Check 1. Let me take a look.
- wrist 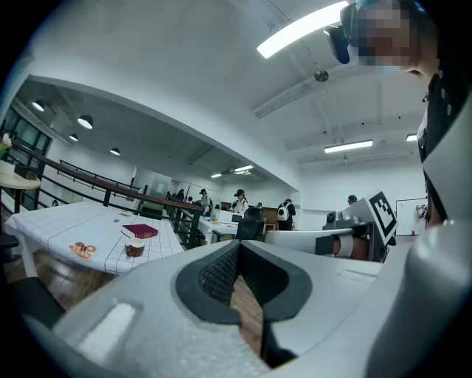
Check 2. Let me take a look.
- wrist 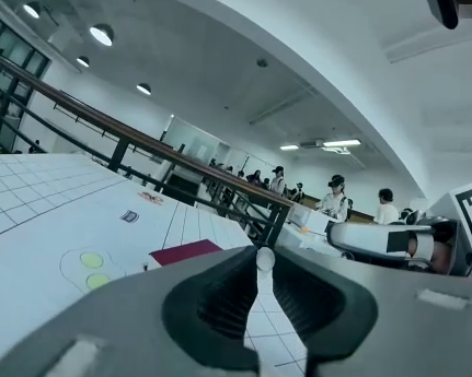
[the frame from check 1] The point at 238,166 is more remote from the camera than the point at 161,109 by 440 centimeters.
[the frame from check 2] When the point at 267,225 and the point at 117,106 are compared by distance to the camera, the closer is the point at 267,225.
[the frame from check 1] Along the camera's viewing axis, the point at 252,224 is 135 centimeters out.
